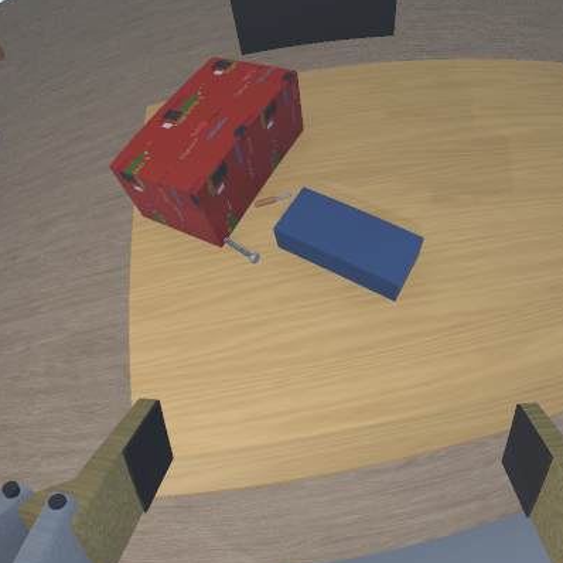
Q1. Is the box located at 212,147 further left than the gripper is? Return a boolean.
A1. true

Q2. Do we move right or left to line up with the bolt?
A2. left

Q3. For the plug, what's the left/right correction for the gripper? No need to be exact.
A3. 8 cm to the left

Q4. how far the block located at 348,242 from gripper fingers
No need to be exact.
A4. approximately 29 cm

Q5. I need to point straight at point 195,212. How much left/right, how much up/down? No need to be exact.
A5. 14 cm to the left, then 3 cm up

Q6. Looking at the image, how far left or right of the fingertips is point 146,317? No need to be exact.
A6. 20 cm to the left

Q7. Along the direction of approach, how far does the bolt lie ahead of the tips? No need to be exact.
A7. approximately 32 cm

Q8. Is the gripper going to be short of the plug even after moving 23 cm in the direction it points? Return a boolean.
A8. true

